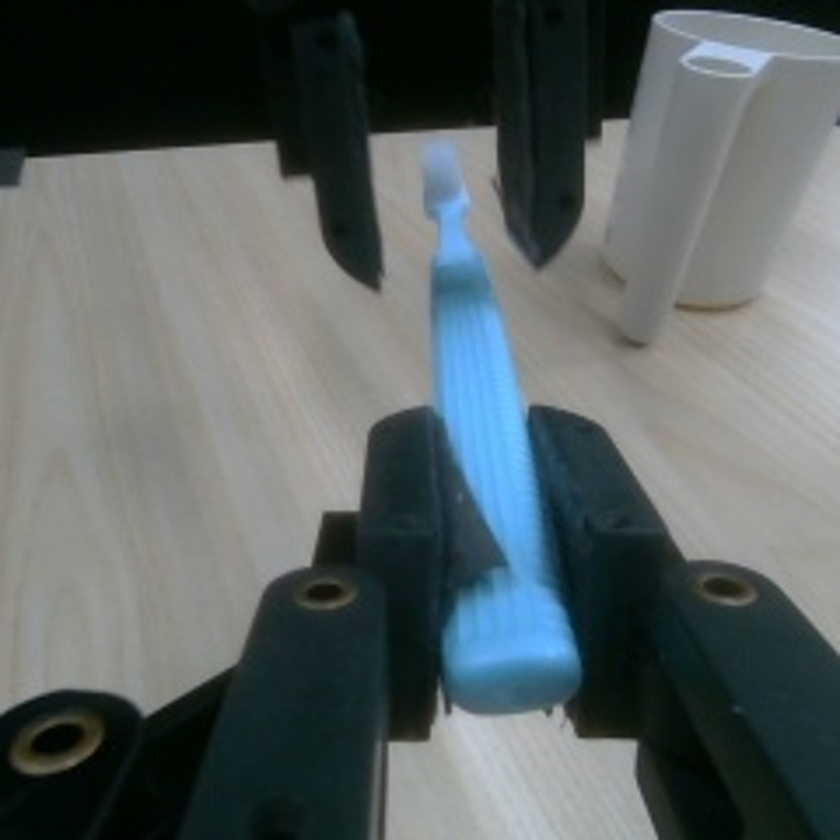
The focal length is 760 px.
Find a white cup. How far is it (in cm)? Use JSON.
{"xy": [743, 78], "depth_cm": 22.1}
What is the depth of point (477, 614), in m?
0.077
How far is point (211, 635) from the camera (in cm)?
17.3
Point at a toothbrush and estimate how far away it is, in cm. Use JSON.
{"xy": [512, 673], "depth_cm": 7.2}
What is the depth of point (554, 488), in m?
0.089
